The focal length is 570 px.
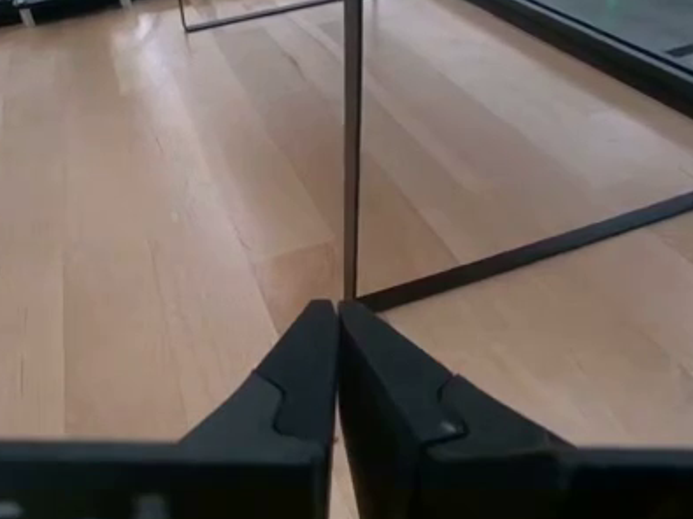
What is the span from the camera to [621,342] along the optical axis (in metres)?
0.241

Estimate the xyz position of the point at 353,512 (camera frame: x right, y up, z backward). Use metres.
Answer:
(0.002, -0.084, -0.192)

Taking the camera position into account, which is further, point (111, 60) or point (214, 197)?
point (111, 60)

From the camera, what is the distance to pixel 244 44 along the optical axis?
496 millimetres

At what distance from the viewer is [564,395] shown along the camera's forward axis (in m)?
0.223

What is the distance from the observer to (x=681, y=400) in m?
0.221

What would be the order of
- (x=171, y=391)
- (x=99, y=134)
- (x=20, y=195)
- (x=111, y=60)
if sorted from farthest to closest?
(x=111, y=60), (x=99, y=134), (x=20, y=195), (x=171, y=391)

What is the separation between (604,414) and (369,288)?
105 millimetres

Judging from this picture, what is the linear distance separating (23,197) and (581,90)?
1.231 feet

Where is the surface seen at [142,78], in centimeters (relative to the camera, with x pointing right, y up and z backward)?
(-17.2, 15.3, -45.8)

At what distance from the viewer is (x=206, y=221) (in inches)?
12.11

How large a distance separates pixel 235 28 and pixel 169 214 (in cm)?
29.0

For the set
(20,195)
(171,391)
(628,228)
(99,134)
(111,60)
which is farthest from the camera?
(111,60)

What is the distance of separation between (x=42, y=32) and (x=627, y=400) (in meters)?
0.618

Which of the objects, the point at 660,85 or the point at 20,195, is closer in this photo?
the point at 20,195

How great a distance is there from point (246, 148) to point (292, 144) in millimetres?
30

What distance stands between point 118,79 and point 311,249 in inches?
11.22

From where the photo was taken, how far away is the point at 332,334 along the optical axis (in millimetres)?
90

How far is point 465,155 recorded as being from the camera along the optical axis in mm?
347

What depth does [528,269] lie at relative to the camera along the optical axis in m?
0.274

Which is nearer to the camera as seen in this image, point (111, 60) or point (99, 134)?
point (99, 134)

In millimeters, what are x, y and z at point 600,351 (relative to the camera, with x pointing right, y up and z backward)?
(100, -36, -238)

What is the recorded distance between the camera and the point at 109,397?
22.4 cm
